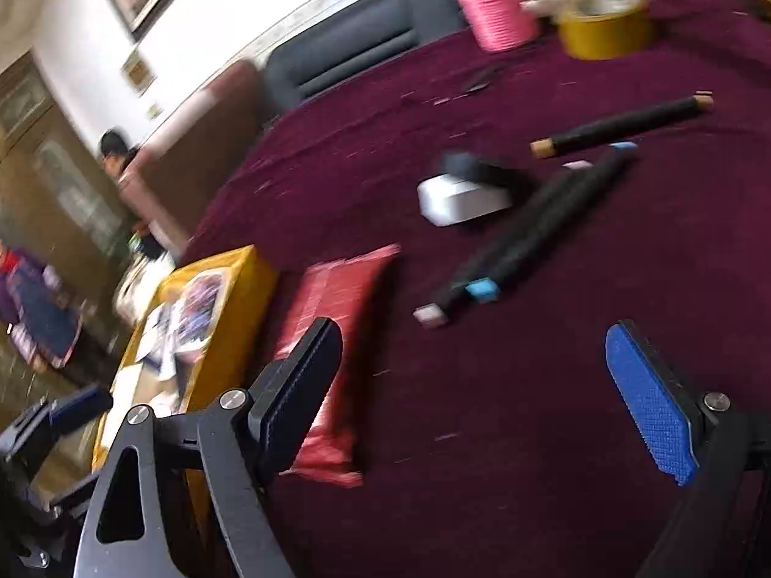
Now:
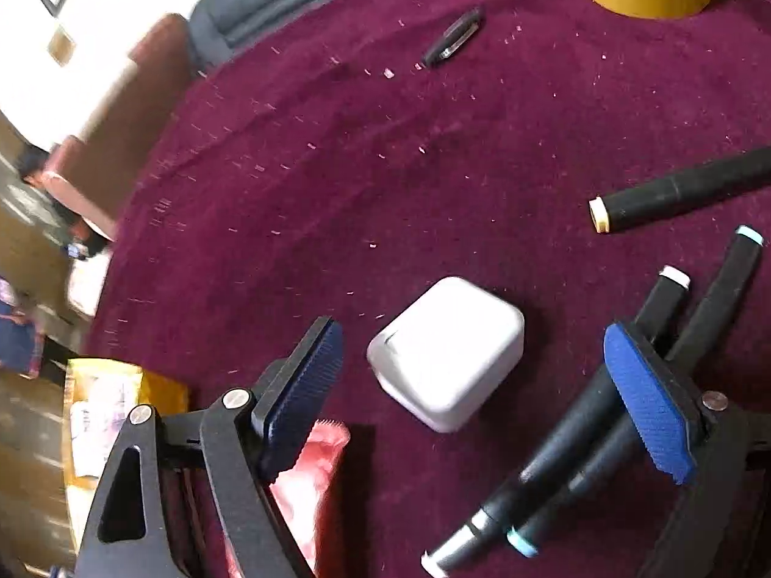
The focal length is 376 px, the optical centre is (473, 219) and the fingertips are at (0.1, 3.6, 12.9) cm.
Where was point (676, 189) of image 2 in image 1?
[588, 130]
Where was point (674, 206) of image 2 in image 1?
[588, 139]
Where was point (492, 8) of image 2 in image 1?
[507, 62]
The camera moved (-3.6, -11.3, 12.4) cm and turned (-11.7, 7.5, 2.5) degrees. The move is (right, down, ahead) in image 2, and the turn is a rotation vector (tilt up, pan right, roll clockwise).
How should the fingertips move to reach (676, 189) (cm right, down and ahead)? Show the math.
Match in image 1: (588, 130)
Lens distortion: large, but it has little effect on this depth
With the camera's turn undone = (588, 130) rotated by (11.7, -7.5, -2.5) degrees = (536, 44)
Shift in y = 44 − 189 = -145 px
Pixels from centre = 44 − 219 = -175 px
Depth = (focal length × move down − pixels from centre × move ahead) / shift = (376 × (-11.3) − (-175) × 12.4) / (-145) = (-4248.8 − (-2170)) / (-145) = -2078.8 / (-145) = 14.3 cm
Right of the camera ≈ 8.7 cm
Down from the camera ≈ -1.3 cm
From the fingertips = (right, down, depth) − fingertips = (8.7, -1.3, 14.3) − (0.1, 3.6, 12.9) = (8.6, -4.9, 1.4) cm
Between the fingers? no
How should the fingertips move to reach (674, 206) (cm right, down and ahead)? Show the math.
Match in image 1: (588, 139)
Lens distortion: large, but it has little effect on this depth
With the camera's turn undone = (588, 139) rotated by (11.7, -7.5, -2.5) degrees = (536, 54)
Shift in y = 54 − 206 = -152 px
Pixels from centre = 54 − 219 = -165 px
Depth = (focal length × move down − pixels from centre × move ahead) / shift = (376 × (-11.3) − (-165) × 12.4) / (-152) = (-4248.8 − (-2046)) / (-152) = -2202.8 / (-152) = 14.5 cm
Right of the camera ≈ 8.7 cm
Down from the camera ≈ -0.5 cm
From the fingertips = (right, down, depth) − fingertips = (8.7, -0.5, 14.5) − (0.1, 3.6, 12.9) = (8.6, -4.1, 1.6) cm
Between the fingers? no
